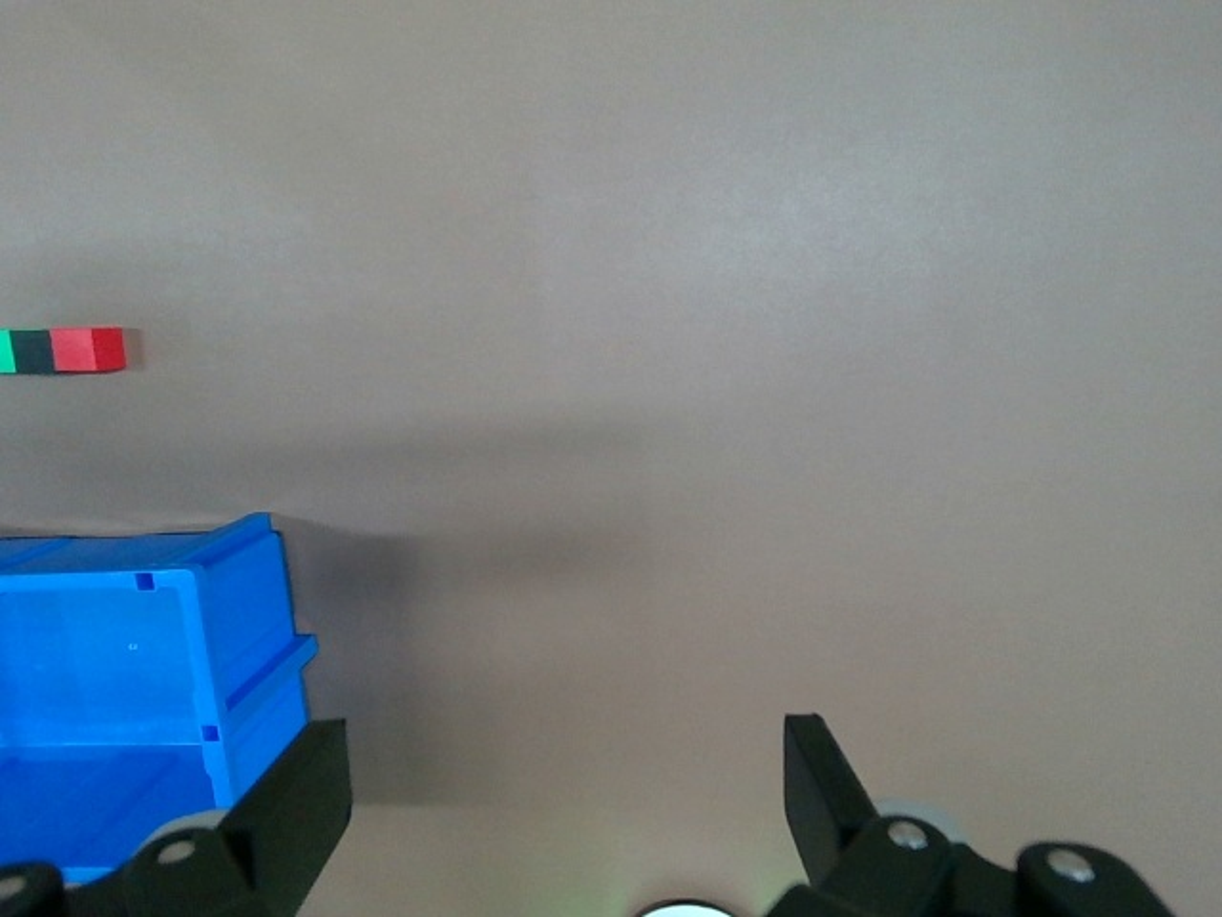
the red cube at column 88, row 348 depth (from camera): 23 inches
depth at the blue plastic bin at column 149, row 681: 27 inches
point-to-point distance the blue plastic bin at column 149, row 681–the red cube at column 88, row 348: 12 inches
